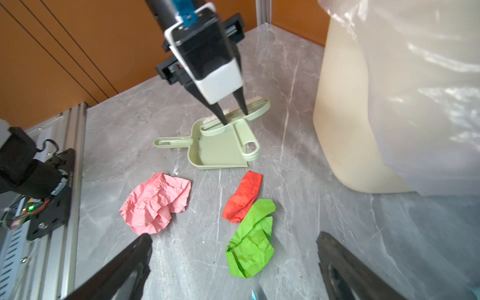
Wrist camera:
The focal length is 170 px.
How far away is the green scrap @ (251, 248) from the hand's fingertips, in centimeters? A rough figure will do. Don't use digits.
Answer: sixteen centimetres
